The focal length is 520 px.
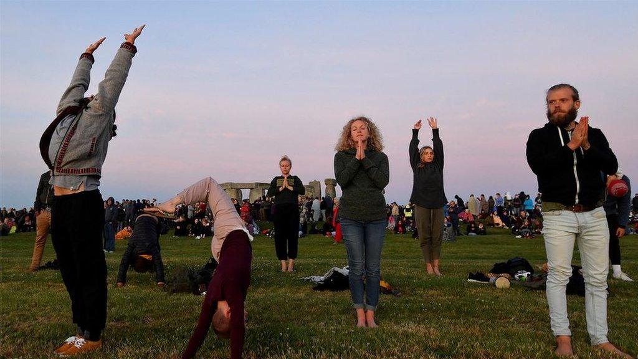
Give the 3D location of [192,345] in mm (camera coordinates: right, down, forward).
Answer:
(-1079, 1413, 4391)

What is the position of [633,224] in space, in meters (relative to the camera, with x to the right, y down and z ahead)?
(22.26, 3.15, 36.47)

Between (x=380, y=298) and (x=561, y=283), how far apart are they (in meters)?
3.81

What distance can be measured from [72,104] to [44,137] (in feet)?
1.42

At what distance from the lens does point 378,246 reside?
624 cm

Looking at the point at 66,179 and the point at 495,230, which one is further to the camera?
the point at 495,230

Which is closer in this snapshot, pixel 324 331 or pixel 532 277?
pixel 324 331

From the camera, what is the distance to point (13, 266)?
14.1 m

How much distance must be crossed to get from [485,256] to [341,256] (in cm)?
559

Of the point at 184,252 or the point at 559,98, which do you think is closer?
the point at 559,98

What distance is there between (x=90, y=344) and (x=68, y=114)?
2.34 meters

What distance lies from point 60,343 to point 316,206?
3210cm

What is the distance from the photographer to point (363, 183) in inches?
250

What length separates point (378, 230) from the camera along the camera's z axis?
6238mm

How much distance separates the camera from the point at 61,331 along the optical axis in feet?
20.3

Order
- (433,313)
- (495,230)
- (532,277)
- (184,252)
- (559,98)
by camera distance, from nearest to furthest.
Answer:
(559,98), (433,313), (532,277), (184,252), (495,230)

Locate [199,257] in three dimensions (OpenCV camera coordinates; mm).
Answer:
(-4293, 2799, 18469)

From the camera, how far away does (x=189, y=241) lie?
2881cm

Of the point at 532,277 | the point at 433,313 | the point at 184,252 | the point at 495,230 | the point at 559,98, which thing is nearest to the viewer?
the point at 559,98

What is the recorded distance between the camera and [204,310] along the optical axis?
445 centimetres

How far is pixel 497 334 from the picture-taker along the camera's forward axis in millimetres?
5527

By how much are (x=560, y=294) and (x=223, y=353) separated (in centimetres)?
329

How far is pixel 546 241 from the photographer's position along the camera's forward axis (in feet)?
16.4
